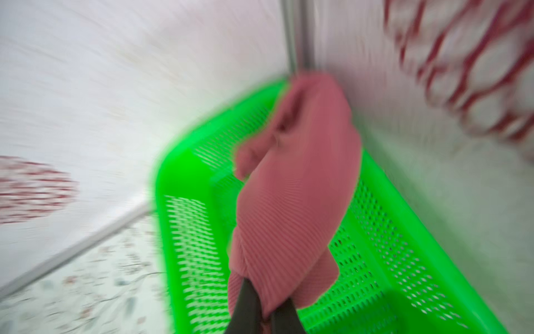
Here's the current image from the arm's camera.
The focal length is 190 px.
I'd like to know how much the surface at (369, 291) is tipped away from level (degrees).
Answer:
approx. 1 deg
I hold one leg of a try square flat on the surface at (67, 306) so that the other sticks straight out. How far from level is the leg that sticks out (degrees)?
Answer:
approx. 90 deg
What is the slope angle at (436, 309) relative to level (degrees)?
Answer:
approx. 76 deg
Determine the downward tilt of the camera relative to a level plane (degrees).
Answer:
approx. 65 deg
